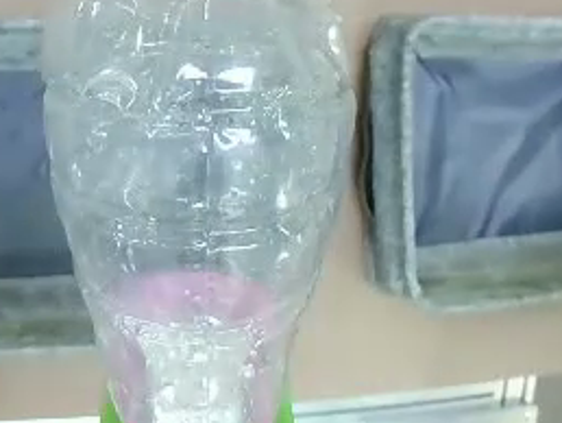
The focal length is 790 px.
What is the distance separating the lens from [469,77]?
0.649m

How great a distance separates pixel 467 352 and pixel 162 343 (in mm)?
644

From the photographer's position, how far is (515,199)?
69.0 cm

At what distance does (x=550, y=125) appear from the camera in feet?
2.254

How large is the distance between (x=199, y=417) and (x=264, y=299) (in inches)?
0.76

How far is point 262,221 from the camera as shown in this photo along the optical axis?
0.334 feet

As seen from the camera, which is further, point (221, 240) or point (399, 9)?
point (399, 9)

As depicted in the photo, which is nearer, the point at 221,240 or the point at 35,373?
the point at 221,240

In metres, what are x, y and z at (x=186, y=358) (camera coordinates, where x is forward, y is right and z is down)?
(0.105, -0.012, 0.020)

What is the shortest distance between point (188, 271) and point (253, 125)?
21 mm

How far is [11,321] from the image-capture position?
21.98 inches

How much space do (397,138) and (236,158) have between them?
1.619 feet

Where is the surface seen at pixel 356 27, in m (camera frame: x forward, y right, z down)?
(0.619, 0.062, -0.145)

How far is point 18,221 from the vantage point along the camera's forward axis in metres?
0.558

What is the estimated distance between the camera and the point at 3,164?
0.546m

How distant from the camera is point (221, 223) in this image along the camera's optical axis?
3.96 inches

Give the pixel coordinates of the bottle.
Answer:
[190, 173]
